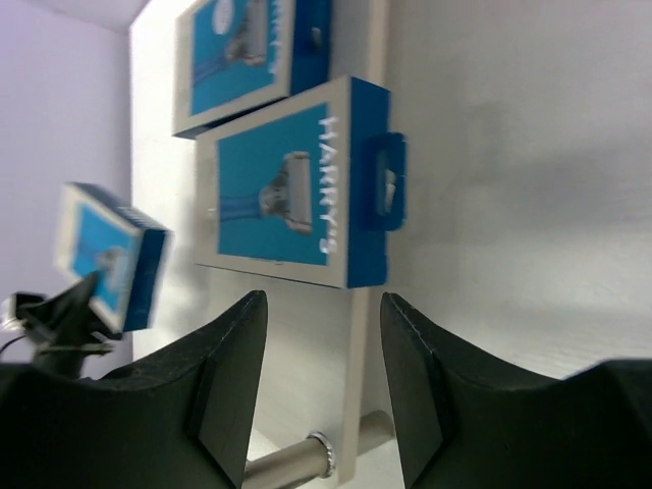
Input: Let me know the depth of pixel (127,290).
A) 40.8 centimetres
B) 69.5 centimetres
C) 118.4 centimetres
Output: A
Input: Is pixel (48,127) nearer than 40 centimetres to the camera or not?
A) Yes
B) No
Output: B
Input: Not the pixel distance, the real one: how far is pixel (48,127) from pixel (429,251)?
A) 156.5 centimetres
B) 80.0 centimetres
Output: B
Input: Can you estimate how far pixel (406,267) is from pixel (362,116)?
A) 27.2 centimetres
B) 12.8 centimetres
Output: B
